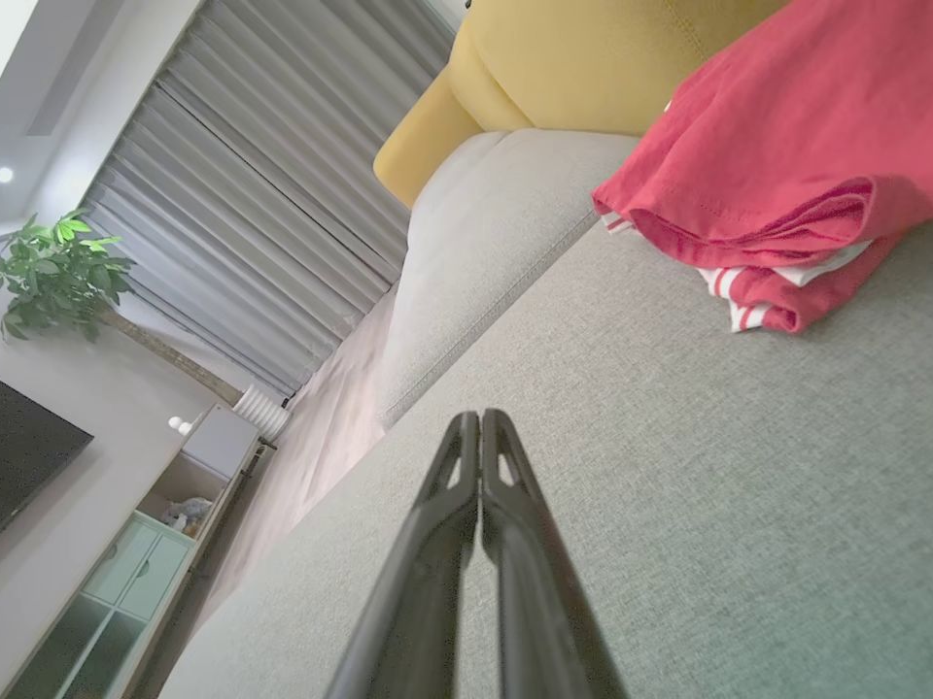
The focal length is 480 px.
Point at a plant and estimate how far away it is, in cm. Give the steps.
Location: (58, 270)
Edge pixels: (19, 338), (85, 239)
Size in pixels = √((85 − 19)² + (338 − 239)²) = 119 px
Actual size ≈ 69.7 cm
Distance = focal length × actual size ÷ size in pixels = 480 × 69.7 ÷ 119 = 281.1 cm
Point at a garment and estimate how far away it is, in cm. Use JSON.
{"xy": [822, 137], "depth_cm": 18.7}
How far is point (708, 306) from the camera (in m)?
0.23
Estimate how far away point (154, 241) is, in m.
3.47
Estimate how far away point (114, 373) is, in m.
3.02
